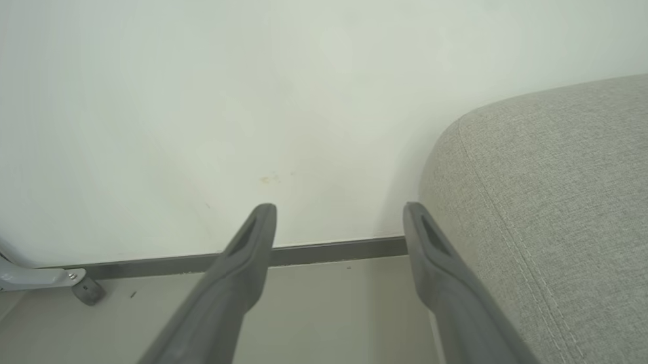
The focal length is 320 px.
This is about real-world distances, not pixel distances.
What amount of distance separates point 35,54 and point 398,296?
62.0 cm

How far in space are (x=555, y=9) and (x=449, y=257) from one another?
38.5 centimetres

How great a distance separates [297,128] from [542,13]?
324mm

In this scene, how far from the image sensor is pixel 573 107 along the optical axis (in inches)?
10.15

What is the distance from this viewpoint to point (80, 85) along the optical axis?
1.476 feet

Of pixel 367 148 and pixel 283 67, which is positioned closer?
pixel 283 67

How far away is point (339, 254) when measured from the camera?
1.973 ft

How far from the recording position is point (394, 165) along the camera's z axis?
0.474 meters

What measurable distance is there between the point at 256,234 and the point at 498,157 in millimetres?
229

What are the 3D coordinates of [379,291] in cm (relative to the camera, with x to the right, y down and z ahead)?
(9.5, 18.6, 54.2)

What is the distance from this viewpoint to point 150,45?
40.5 cm

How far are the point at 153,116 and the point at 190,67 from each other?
0.103 metres

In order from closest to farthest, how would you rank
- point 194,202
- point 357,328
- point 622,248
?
1. point 622,248
2. point 357,328
3. point 194,202

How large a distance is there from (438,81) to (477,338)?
379mm

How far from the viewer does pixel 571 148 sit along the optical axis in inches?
8.62

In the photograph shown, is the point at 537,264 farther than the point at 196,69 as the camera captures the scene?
No

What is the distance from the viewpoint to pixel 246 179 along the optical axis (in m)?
0.522

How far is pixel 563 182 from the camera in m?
0.201

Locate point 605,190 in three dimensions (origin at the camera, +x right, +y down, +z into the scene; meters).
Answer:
(0.174, 0.006, 0.182)

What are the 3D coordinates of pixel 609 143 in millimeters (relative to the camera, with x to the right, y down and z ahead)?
(204, -27, 209)

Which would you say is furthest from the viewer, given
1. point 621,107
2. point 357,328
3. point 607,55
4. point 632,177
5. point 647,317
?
point 357,328

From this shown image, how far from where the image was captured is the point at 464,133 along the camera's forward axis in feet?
0.997

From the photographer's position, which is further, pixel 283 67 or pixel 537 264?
pixel 283 67
